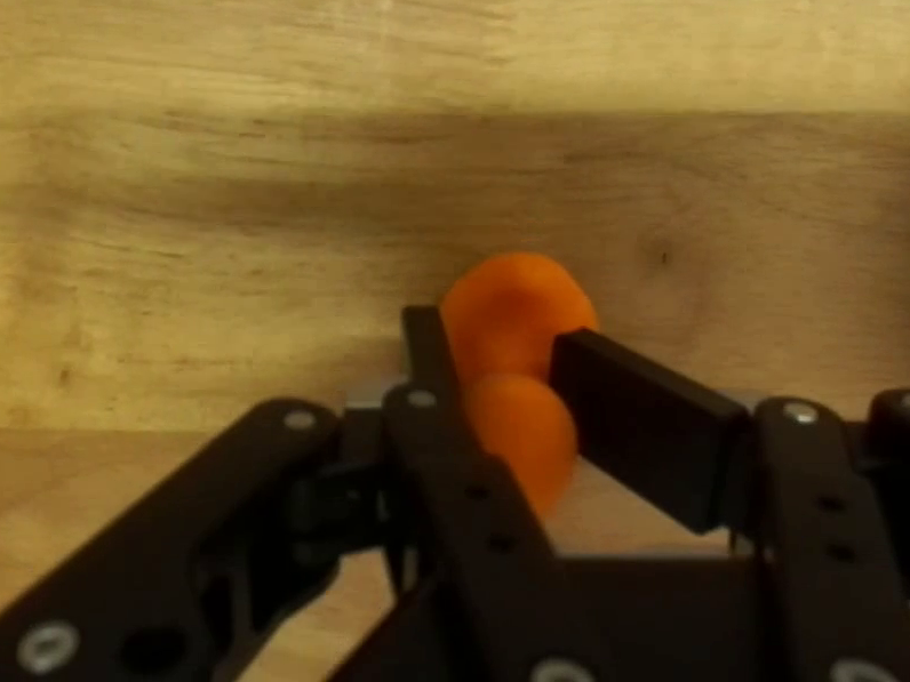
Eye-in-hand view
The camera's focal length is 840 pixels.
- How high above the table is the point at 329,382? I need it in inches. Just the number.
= 0.0
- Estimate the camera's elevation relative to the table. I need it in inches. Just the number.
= 7.4
